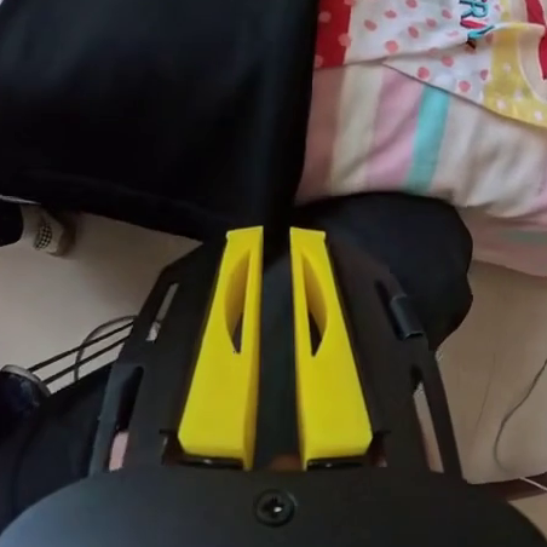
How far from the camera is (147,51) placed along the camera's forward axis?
0.191 m

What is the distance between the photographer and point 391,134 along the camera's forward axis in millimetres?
217

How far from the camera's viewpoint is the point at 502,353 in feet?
3.010

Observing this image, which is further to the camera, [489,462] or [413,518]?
[489,462]

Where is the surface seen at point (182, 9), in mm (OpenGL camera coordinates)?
(-65, 184, -188)

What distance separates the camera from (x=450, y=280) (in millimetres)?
237

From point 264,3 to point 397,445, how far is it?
250mm

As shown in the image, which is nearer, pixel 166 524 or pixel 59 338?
pixel 166 524

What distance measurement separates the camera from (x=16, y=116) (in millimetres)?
204

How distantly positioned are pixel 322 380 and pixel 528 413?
4.264 feet

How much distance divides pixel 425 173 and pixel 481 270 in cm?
83.9

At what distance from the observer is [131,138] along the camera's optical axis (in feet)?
0.696

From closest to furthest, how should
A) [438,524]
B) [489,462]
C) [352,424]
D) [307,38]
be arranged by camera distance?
[438,524] → [352,424] → [307,38] → [489,462]

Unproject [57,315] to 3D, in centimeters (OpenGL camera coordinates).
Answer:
(-68.5, -14.3, -95.1)

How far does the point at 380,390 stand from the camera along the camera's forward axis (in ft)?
0.230

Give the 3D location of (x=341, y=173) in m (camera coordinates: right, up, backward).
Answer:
(0.050, 0.073, -0.238)

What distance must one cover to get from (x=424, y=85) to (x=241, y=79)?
127 millimetres

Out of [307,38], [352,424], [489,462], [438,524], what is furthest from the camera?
[489,462]

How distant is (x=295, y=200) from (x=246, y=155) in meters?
0.064

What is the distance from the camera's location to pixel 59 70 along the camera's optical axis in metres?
0.195

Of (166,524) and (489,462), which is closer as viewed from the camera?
(166,524)

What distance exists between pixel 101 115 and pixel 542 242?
0.444 meters

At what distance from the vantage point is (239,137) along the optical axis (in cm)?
20.9
